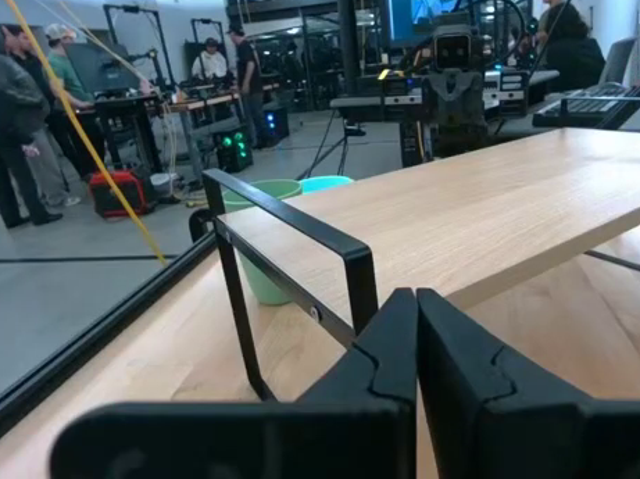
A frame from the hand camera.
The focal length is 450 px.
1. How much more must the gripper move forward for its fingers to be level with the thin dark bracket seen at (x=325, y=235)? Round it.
The thin dark bracket seen at (x=325, y=235) is 0.06 metres ahead.
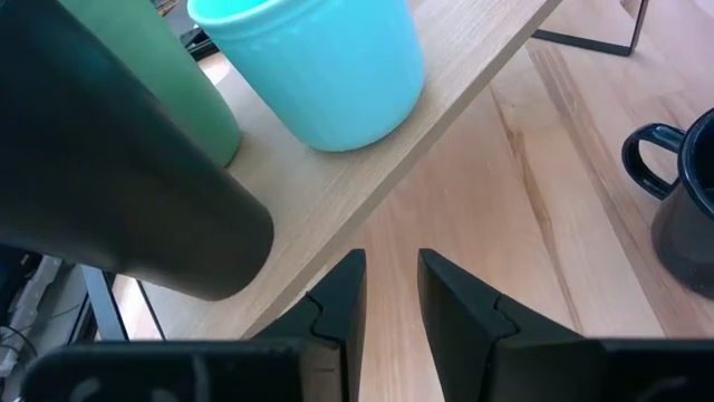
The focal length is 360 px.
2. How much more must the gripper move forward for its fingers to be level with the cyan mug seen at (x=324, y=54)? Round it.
The cyan mug seen at (x=324, y=54) is 0.05 metres ahead.
